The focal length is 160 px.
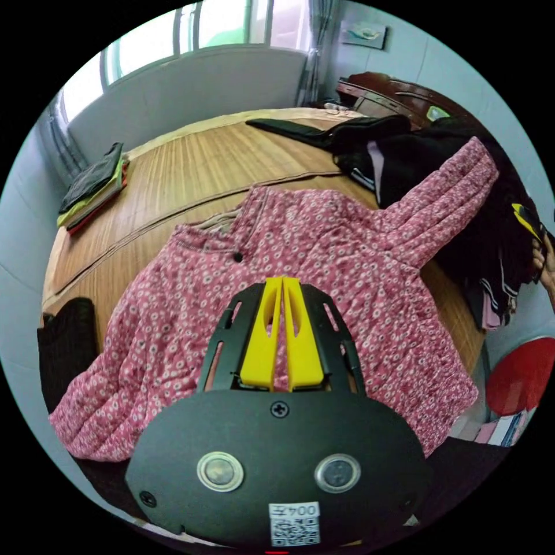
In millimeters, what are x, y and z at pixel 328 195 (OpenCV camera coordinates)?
(91, -162, 269)

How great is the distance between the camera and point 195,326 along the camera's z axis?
18.9 centimetres

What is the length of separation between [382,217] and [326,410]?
0.359 meters

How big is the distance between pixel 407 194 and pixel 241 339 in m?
0.414

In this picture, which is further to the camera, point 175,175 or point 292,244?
point 175,175

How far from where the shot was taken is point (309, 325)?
3.33 inches

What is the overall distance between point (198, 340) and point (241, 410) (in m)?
0.167

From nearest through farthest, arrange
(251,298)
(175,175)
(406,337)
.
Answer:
(251,298) < (406,337) < (175,175)

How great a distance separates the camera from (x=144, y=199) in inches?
12.11

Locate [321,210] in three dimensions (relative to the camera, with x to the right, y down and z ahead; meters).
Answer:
(0.074, -0.126, 0.261)

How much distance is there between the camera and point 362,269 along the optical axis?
0.240 m

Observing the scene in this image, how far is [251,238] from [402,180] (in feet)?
1.361

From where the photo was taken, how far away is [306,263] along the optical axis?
23.6cm

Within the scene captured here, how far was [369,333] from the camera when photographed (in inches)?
8.03

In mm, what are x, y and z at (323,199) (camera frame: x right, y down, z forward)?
(80, -149, 265)

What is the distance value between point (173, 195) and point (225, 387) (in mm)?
426

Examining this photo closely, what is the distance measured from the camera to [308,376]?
0.063 meters

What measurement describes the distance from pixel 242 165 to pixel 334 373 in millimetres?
480

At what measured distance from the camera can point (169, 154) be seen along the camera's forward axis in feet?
1.340

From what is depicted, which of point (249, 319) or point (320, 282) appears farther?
point (320, 282)

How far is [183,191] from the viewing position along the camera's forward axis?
31.5 cm

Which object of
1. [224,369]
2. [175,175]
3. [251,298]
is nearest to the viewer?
[224,369]

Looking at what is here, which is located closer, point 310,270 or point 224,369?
point 224,369
